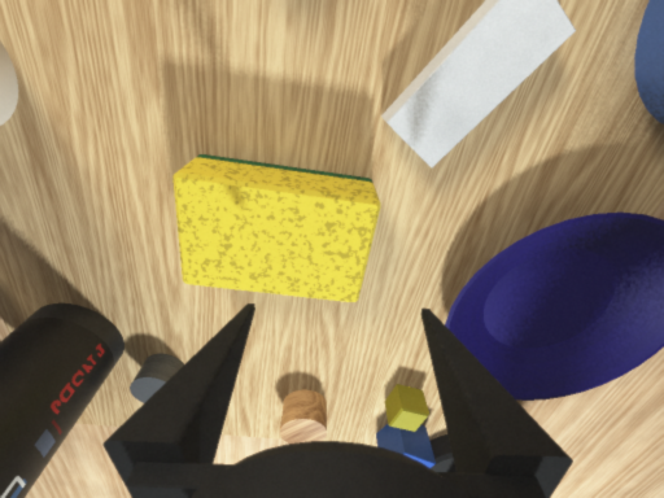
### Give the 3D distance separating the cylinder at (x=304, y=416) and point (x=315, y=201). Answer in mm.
188

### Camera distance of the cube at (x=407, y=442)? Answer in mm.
285

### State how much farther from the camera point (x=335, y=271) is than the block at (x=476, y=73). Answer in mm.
33

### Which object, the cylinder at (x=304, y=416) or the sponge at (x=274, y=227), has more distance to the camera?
cylinder

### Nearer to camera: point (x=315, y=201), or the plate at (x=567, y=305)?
point (x=315, y=201)

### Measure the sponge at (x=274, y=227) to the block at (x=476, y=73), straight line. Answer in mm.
117

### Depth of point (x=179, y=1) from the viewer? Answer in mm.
150

